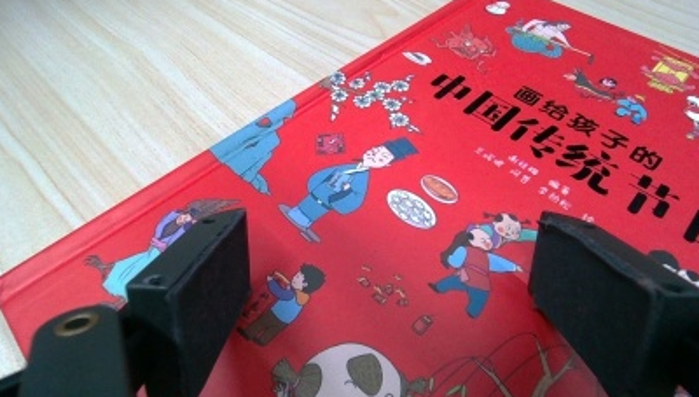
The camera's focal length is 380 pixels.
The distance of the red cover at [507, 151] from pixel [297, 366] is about 9.5 cm.
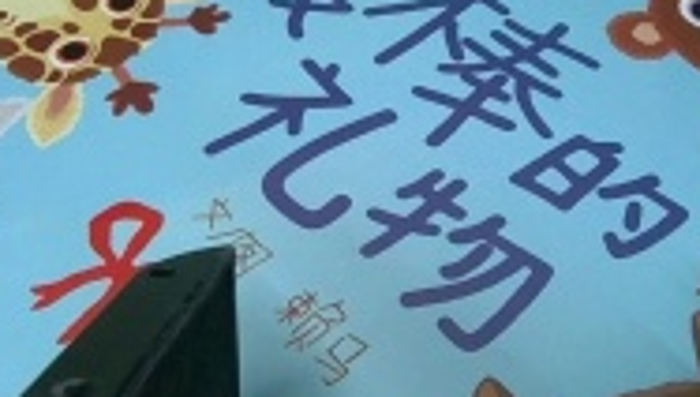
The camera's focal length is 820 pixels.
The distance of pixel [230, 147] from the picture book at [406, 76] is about 3.3 cm.
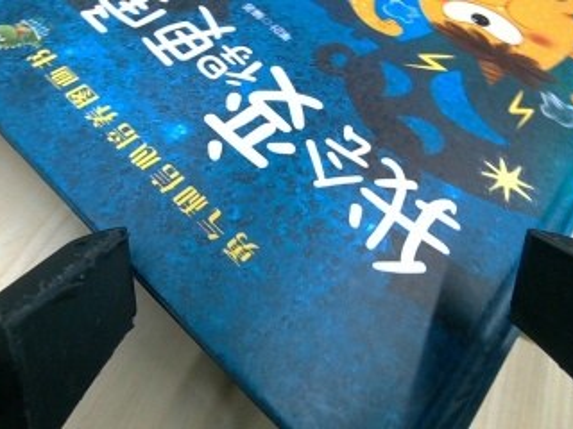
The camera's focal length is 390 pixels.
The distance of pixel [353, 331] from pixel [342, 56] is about 10.7 cm.
